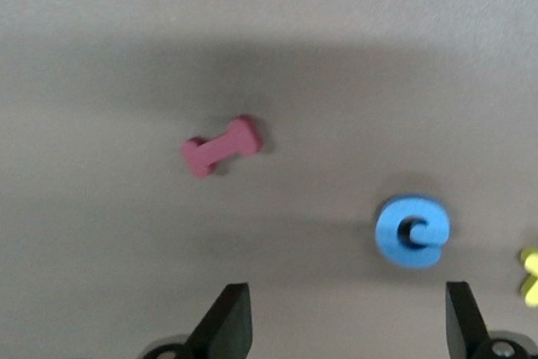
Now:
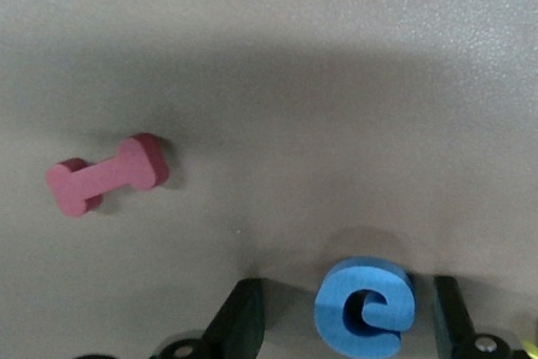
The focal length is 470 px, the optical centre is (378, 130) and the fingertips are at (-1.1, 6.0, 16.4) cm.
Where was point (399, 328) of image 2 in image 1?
[438, 242]
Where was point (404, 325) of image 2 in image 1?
[441, 240]
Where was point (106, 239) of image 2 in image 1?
[225, 193]
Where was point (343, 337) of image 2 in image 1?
[398, 251]
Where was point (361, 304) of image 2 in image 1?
[409, 227]
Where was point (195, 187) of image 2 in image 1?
[283, 152]
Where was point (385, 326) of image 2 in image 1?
[427, 242]
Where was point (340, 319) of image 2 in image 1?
[395, 239]
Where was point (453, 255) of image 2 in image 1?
[475, 188]
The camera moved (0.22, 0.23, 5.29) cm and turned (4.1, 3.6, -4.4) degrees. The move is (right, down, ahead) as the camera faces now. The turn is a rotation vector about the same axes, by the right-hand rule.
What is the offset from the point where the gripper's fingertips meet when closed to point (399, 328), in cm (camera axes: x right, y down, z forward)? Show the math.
Same point in image 1: (438, 242)
Lens distortion: small
Corrected for the turn = (438, 242) rotated by (-4.1, -3.6, 4.4) degrees = (399, 281)
Shift in y = 281 - 328 = -47 px
Pixels from centre = 281 - 130 = 151 px
Depth = (focal length * move down - pixels from centre * move ahead) / shift = (470 * 0.23 - 151 * 5.29) / (-47) = (108.1 - 798.79) / (-47) = -690.69 / (-47) = 14.7 cm
Right of the camera = (x - centre x) * depth / focal length = (399 - 378) * 14.7 / 470 = 0.7 cm
Down from the camera = (y - centre y) * depth / focal length = (328 - 130) * 14.7 / 470 = 6.2 cm
From the fingertips = (right, down, depth) - fingertips = (0.7, 6.2, 14.7) - (-1.1, 6.0, 16.4) = (1.8, 0.2, -1.7) cm
Is that point where the fingertips would close? yes
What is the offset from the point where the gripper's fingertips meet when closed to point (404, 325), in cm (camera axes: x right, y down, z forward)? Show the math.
Same point in image 1: (441, 240)
Lens distortion: small
Corrected for the turn = (441, 240) rotated by (-4.1, -3.6, 4.4) degrees = (402, 279)
Shift in y = 279 - 325 = -46 px
Pixels from centre = 279 - 130 = 149 px
Depth = (focal length * move down - pixels from centre * move ahead) / shift = (470 * 0.23 - 149 * 5.29) / (-46) = (108.1 - 788.21) / (-46) = -680.11 / (-46) = 14.8 cm
Right of the camera = (x - centre x) * depth / focal length = (404 - 378) * 14.8 / 470 = 0.8 cm
Down from the camera = (y - centre y) * depth / focal length = (325 - 130) * 14.8 / 470 = 6.1 cm
From the fingertips = (right, down, depth) - fingertips = (0.8, 6.1, 14.8) - (-1.1, 6.0, 16.4) = (1.9, 0.1, -1.6) cm
Is that point where the fingertips would close? yes
